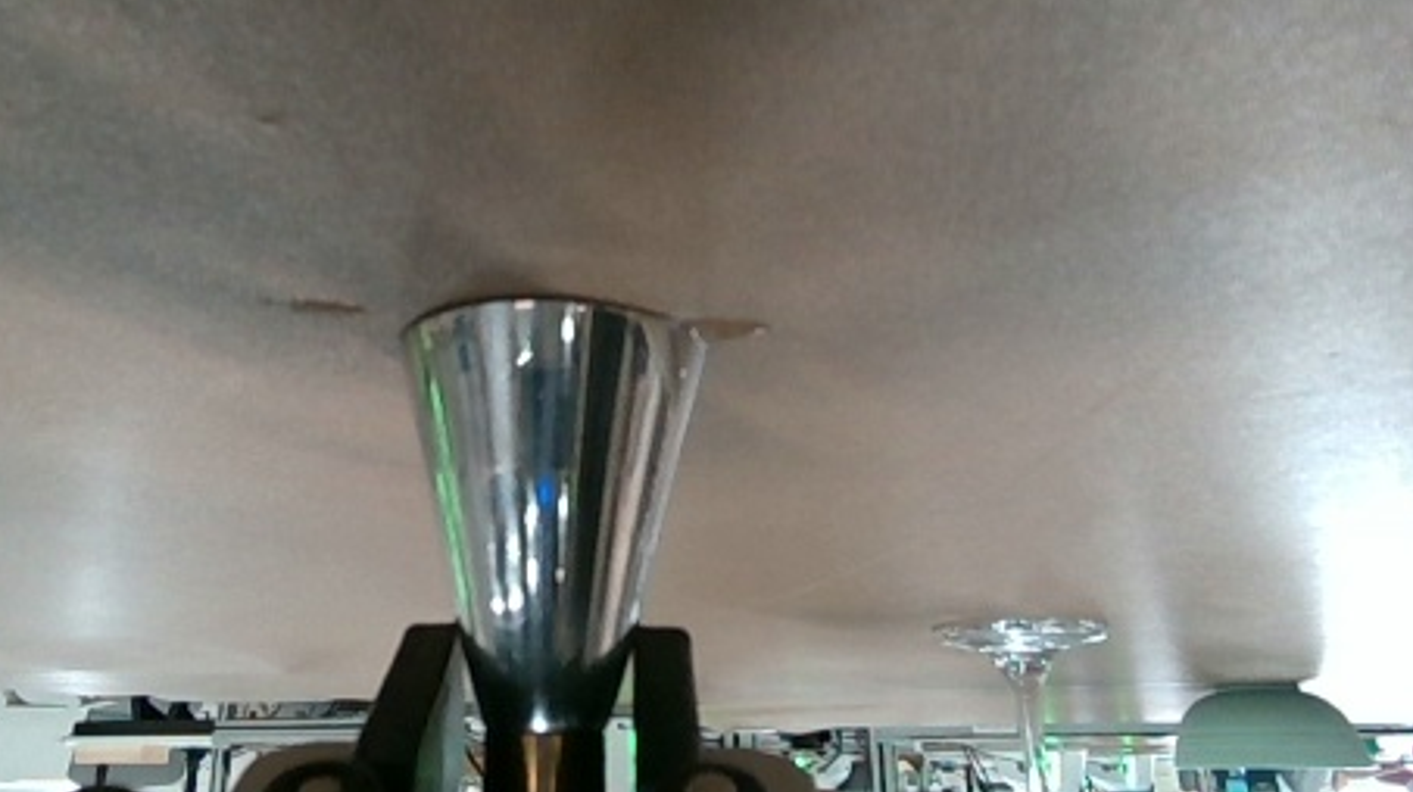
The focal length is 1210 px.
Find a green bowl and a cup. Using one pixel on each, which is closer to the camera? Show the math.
Green bowl: at (1271, 728), depth ~ 86.2 cm
Cup: at (541, 481), depth ~ 14.3 cm
Compare the depths: 14.3 < 86.2
Closer: cup
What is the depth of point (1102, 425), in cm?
20.6
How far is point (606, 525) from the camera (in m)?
0.145
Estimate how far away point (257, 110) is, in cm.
10.7
